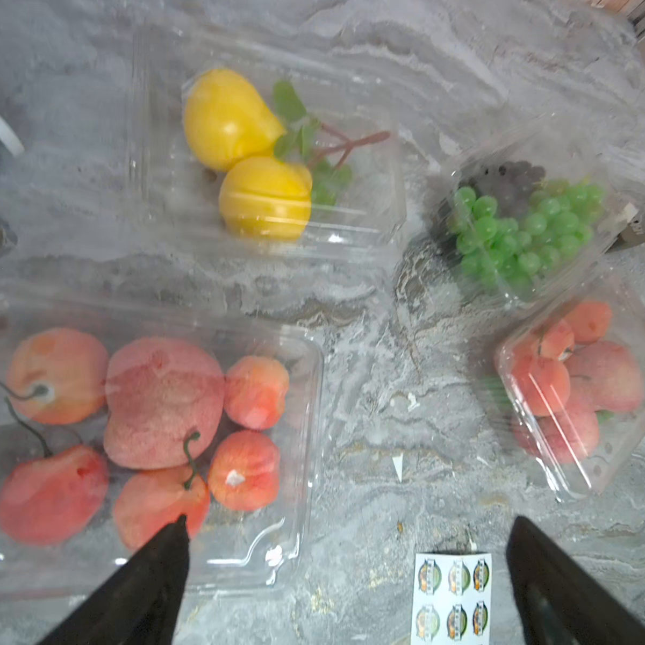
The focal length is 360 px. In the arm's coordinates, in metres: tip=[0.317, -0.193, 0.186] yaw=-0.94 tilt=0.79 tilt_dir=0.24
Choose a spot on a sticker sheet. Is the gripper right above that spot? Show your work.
Sticker sheet: pixel (450, 616)
Spot straight below the gripper: (266, 476)
Error right in the image ~ 0.153 m
Error up in the image ~ -0.107 m
Image right, in the arm's axes = (cos(yaw), sin(yaw)) = (cos(-0.94), sin(-0.94)) = (0.590, -0.808)
Image up, in the arm's axes = (-sin(yaw), cos(yaw)) = (0.808, 0.590)
Move = error right * image right + error up * image up = 0.153 * (0.590, -0.808) + (-0.107) * (0.808, 0.590) = (0.004, -0.187) m
Goal = tip + move = (0.317, -0.193) + (0.004, -0.187) = (0.321, -0.380) m
Length of the move = sqrt(0.004**2 + (-0.187)**2) = 0.187 m
Lined up (within 0.02 m)? 0.187 >= 0.02, so no
